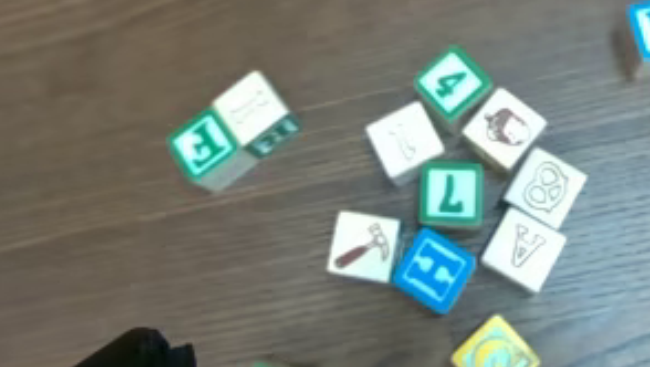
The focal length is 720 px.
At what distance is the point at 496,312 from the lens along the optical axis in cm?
35.6

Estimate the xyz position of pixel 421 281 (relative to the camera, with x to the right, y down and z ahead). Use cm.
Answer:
(4.6, 4.6, 33.9)

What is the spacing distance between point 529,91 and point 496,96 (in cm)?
3.8

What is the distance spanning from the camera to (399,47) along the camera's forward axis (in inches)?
15.62

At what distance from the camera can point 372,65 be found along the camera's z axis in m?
0.399

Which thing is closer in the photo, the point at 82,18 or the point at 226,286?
the point at 226,286

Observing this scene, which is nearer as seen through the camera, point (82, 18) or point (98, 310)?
point (98, 310)

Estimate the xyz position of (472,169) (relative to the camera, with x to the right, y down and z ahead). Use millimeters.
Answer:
(72, -7, 343)

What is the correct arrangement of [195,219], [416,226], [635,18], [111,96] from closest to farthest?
[635,18]
[416,226]
[195,219]
[111,96]

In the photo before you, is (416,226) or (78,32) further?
(78,32)

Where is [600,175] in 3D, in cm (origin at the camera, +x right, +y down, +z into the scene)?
(14.2, -0.4, 35.6)

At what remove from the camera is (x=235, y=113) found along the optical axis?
0.378 m

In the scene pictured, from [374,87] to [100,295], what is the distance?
18.6 cm

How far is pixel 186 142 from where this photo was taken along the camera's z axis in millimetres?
382

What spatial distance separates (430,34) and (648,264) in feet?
0.551

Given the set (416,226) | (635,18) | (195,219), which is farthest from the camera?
(195,219)

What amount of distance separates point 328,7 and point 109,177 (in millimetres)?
157

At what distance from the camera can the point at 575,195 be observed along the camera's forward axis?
1.078 ft

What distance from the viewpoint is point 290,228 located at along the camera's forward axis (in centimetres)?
39.2

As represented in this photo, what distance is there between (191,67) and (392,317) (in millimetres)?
184

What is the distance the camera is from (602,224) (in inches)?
13.86

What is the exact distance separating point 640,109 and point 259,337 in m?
0.230

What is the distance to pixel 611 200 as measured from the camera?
35.3 cm
